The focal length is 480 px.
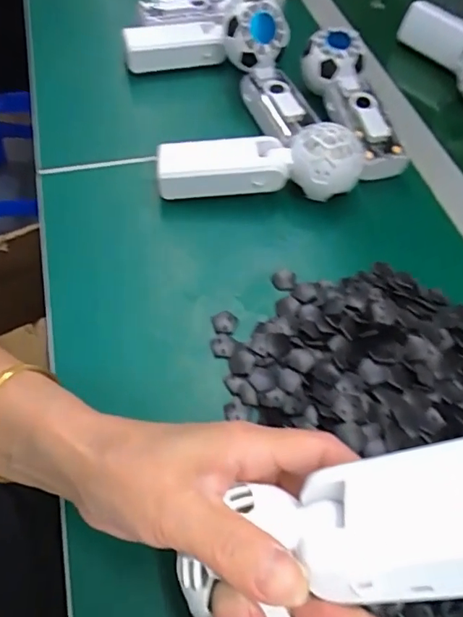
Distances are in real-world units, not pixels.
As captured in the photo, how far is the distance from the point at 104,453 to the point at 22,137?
146.6 centimetres

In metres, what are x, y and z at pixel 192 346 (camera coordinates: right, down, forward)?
(-0.028, 0.027, 0.344)

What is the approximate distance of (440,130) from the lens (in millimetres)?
574

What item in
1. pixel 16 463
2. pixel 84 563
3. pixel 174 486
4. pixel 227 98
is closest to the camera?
pixel 174 486

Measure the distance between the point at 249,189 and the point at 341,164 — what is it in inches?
3.09

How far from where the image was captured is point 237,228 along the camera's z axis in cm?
40.6

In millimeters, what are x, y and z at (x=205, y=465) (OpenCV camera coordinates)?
(-11, 67, 205)

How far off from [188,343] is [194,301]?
0.116 ft

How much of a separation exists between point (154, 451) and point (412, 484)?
0.335 feet

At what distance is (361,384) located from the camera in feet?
1.035

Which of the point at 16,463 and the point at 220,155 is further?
the point at 220,155

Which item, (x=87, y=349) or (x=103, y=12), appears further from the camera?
(x=103, y=12)

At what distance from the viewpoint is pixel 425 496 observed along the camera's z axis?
6.53 inches

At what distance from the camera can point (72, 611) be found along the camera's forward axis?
25.8 centimetres

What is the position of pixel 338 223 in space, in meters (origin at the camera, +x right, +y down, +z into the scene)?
(0.096, -0.076, 0.431)

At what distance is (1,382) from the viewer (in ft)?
0.801

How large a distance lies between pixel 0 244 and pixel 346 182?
27.45 inches

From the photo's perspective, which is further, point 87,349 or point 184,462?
point 87,349

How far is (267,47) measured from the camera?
464 millimetres

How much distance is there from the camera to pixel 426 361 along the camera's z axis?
330mm

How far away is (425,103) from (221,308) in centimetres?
50.0

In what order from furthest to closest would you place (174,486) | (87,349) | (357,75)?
(357,75), (87,349), (174,486)

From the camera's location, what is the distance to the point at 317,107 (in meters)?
0.520
